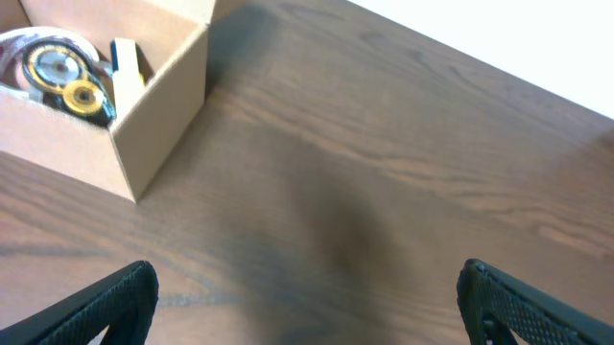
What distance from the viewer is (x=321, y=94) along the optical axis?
1.335 ft

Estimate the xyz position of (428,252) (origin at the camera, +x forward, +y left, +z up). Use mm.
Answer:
(331, -132, -87)

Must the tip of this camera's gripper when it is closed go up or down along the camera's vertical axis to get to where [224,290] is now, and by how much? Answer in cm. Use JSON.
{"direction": "down", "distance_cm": 6.4}

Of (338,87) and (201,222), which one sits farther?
(338,87)

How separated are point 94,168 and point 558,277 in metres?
0.496

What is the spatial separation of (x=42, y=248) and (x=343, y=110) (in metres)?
0.332

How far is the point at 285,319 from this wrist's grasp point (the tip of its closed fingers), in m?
0.187

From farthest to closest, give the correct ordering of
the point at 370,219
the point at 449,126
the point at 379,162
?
the point at 449,126 → the point at 379,162 → the point at 370,219

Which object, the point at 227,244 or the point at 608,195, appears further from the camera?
the point at 608,195

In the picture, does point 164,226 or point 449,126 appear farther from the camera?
point 449,126

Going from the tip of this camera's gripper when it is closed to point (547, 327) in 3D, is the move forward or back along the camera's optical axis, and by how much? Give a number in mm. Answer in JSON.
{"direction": "back", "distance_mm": 35}

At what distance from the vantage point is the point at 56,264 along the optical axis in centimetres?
23.1

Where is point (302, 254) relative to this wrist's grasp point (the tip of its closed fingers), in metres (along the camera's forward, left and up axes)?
(0.196, 0.001, -0.043)

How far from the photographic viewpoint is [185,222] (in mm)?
275

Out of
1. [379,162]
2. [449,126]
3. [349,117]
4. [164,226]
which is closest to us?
[164,226]

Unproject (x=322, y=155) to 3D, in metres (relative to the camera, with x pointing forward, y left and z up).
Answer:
(0.356, -0.021, 0.018)

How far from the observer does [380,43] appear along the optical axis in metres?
0.510

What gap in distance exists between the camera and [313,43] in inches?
18.00

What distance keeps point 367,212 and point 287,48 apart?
0.255 m

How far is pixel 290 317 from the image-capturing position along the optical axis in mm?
260

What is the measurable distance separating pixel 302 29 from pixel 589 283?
1.651 feet

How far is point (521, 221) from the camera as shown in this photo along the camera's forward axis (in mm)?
394

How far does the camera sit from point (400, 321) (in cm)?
28.5

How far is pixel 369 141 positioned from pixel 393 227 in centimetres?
11.3

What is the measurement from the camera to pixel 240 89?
0.371 meters

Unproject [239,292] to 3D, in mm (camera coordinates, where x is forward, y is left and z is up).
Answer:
(258, 54, -101)

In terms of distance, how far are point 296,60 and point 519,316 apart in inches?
16.13
